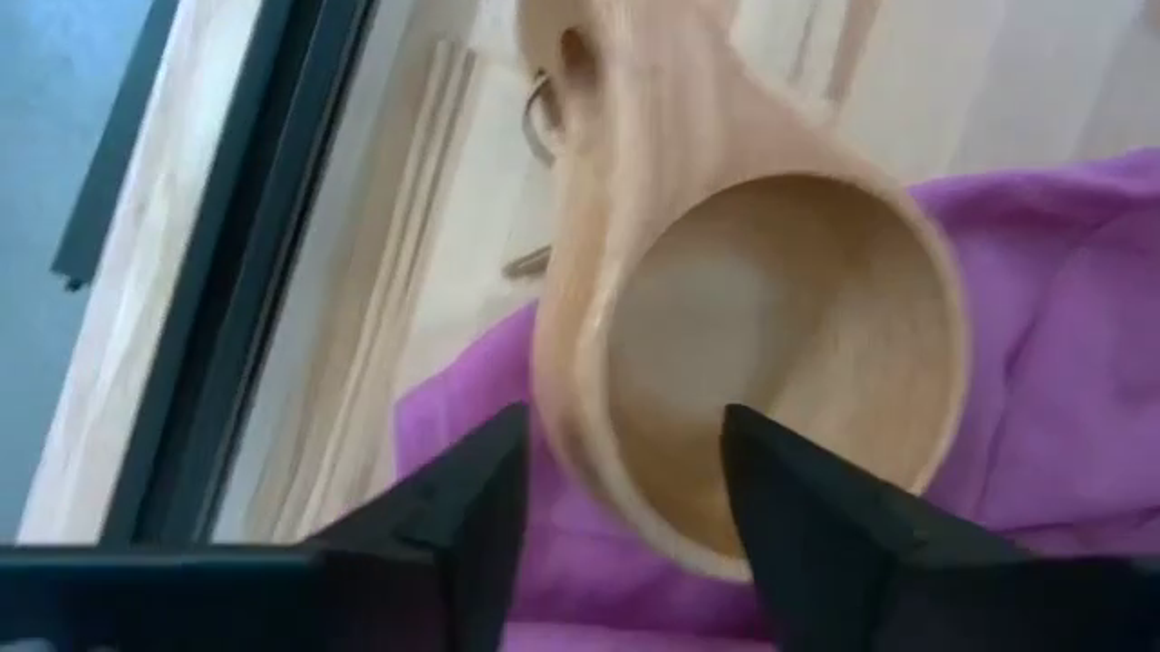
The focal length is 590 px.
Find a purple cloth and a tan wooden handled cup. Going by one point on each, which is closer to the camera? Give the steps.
Purple cloth: at (1048, 477), depth ≈ 19.3 cm
Tan wooden handled cup: at (751, 283), depth ≈ 15.9 cm
Compare the depths: 15.9 < 19.3
Answer: tan wooden handled cup
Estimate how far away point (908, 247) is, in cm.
12.2
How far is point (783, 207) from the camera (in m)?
0.129
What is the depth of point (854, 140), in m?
0.187
